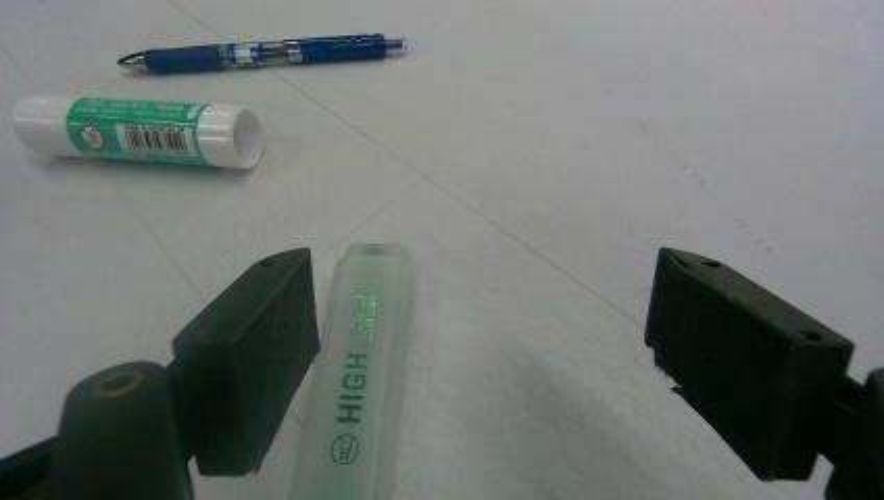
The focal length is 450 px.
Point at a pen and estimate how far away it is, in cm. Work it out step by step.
Location: (259, 53)
Edge pixels: (119, 64), (404, 45)
Apparent size = sqrt((404 - 119)^2 + (64 - 45)^2) = 286 px
Real size: about 15.0 cm
Depth = focal length * real size / apparent size = 450 * 15.0 / 286 = 23.6 cm
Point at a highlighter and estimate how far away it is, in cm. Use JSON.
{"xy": [359, 376], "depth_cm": 12.0}
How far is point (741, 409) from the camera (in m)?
0.072
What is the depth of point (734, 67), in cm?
21.8
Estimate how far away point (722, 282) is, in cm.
7.9
